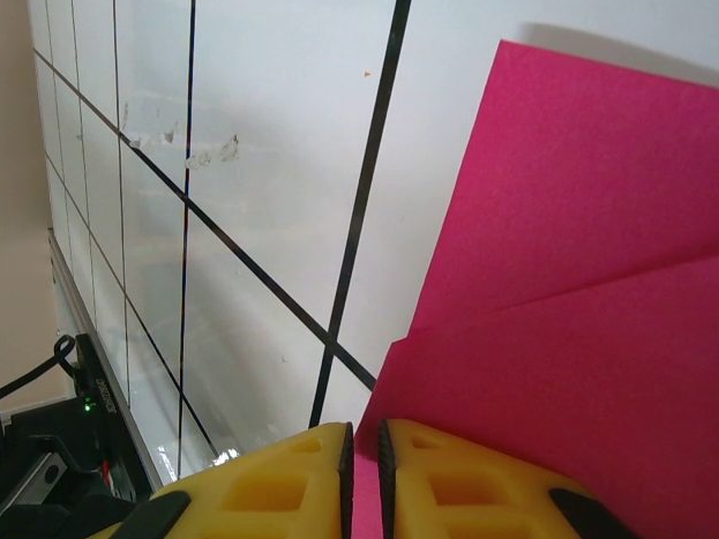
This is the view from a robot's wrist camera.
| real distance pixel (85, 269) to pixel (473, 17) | 414 millimeters. |
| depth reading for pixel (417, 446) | 78 millimeters. |
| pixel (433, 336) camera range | 85 millimeters. |
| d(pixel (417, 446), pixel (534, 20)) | 68 millimeters. |
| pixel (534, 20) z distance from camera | 64 millimeters. |
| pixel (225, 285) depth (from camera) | 161 millimeters. |
